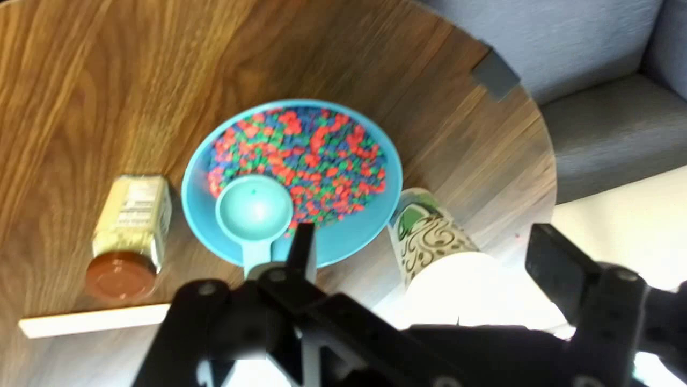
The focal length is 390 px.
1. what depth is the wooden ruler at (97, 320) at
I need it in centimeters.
Approximately 44.7 cm
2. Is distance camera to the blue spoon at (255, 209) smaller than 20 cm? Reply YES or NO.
NO
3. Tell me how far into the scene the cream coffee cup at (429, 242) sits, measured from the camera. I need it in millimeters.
Approximately 357 mm
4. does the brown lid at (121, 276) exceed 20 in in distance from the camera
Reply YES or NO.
NO
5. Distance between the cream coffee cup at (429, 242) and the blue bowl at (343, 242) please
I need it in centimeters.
Approximately 8.0 cm
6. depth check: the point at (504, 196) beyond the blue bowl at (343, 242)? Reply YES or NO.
YES
